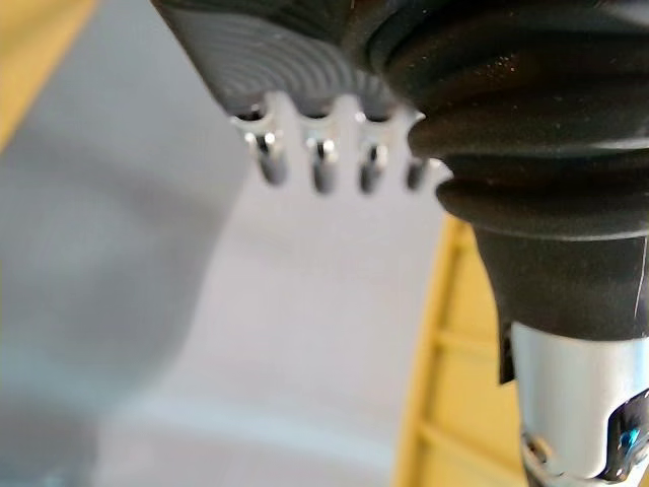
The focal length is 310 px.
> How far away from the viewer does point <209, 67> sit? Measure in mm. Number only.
71
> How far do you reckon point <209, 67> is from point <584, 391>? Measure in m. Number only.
0.176
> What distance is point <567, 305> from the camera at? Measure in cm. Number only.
8.7
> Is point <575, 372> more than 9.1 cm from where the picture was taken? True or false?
true
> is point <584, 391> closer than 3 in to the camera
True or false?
false
